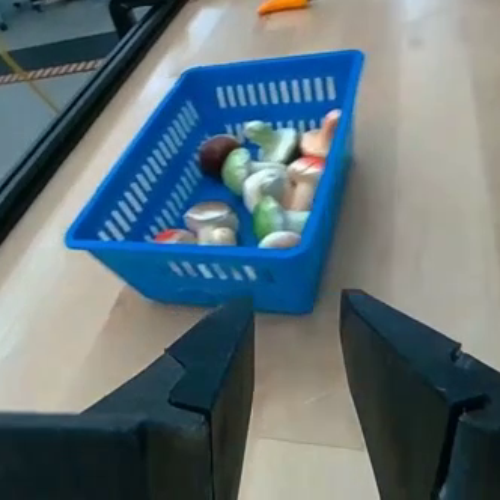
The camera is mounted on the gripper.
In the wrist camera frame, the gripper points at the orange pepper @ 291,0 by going up.
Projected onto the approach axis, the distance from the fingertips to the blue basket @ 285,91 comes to 20.5 cm.
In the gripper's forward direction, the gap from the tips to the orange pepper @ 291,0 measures 42.8 cm.
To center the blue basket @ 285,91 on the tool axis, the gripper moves 0.6 cm right and 3.6 cm up.
